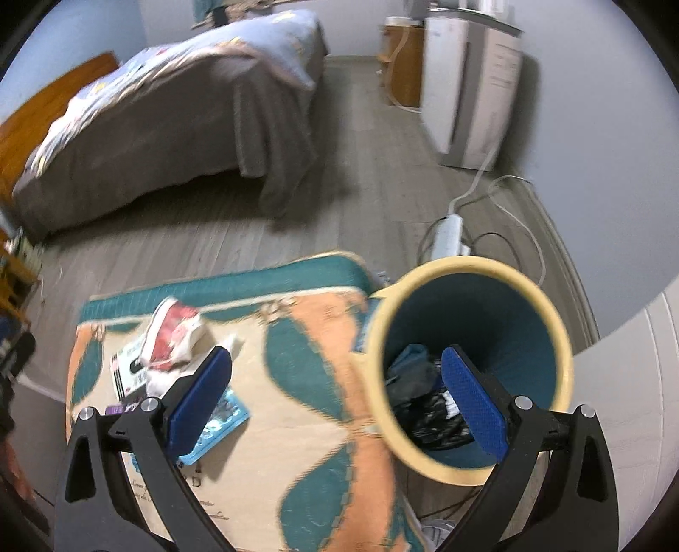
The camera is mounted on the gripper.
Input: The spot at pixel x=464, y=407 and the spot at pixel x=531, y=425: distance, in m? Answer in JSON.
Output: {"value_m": 0.034}
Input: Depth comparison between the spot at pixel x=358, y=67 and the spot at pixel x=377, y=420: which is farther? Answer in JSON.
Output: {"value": "spot at pixel x=358, y=67"}
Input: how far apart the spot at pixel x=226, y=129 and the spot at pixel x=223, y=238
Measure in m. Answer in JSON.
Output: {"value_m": 0.312}
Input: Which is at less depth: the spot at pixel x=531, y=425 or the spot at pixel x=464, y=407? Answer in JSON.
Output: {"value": "spot at pixel x=531, y=425"}
